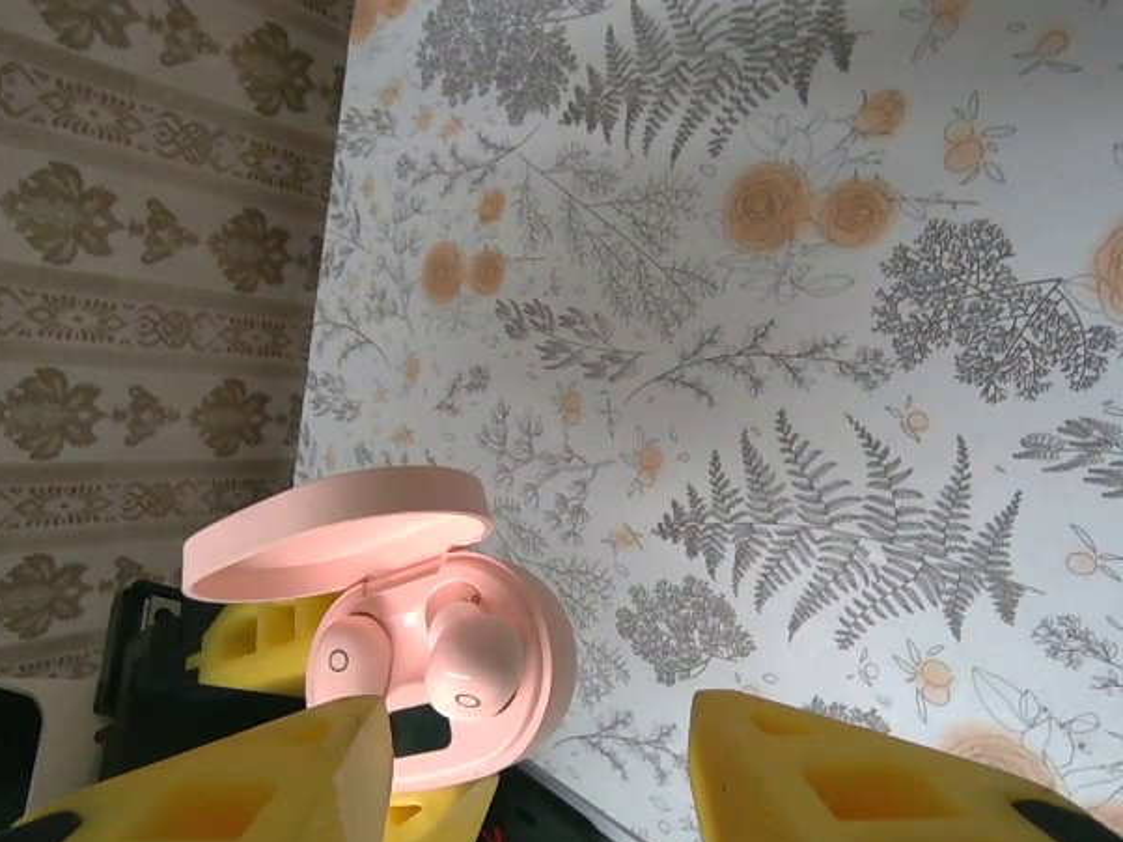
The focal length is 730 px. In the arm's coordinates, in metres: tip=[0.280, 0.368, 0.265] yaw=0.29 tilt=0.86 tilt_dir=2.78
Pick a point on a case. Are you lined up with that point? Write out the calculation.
Case: at (536, 661)
Going straight down, the gripper lands at: (975, 552)
Offset right in the image ≈ -0.020 m
Offset up in the image ≈ 0.001 m
Image right, in the arm's axes = (cos(yaw), sin(yaw)) = (cos(0.29), sin(0.29)) = (0.958, 0.286)
Image up, in the arm's axes = (-sin(yaw), cos(yaw)) = (-0.286, 0.958)
Move = offset right * image right + offset up * image up = -0.020 * (0.958, 0.286) + 0.001 * (-0.286, 0.958) = (-0.019, -0.005) m
Goal = tip + move = (0.280, 0.368) + (-0.019, -0.005) = (0.261, 0.363) m
Length of the move = sqrt((-0.019)^2 + (-0.005)^2) = 0.01965 m
Lined up (within 0.02 m)? 0.01965 < 0.02, so yes
